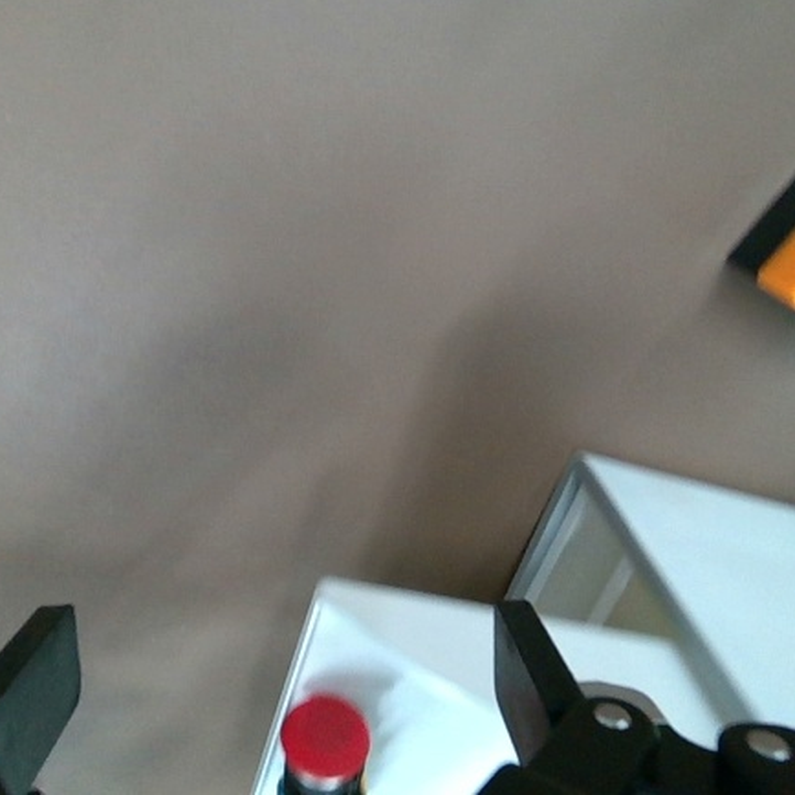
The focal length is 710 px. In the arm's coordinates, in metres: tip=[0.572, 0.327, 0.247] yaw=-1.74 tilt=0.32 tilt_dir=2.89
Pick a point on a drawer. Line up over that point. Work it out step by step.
Drawer: pixel (458, 667)
Spot straight below the gripper: (318, 275)
Offset right in the picture ≈ 0.057 m
Offset up in the picture ≈ -0.101 m
Picture right, in the arm's axes = (cos(yaw), sin(yaw)) = (cos(-1.74), sin(-1.74)) = (-0.168, -0.986)
Picture up, in the arm's axes = (-sin(yaw), cos(yaw)) = (0.986, -0.168)
Move = offset right × picture right + offset up × picture up = 0.057 × (-0.168, -0.986) + (-0.101) × (0.986, -0.168) = (-0.109, -0.039) m
Target = tip + move = (0.572, 0.327) + (-0.109, -0.039) = (0.463, 0.288) m
Distance to move = √((-0.109)² + (-0.039)²) = 0.116 m
Lined up already (within 0.02 m)? 0.116 ≥ 0.02, so no
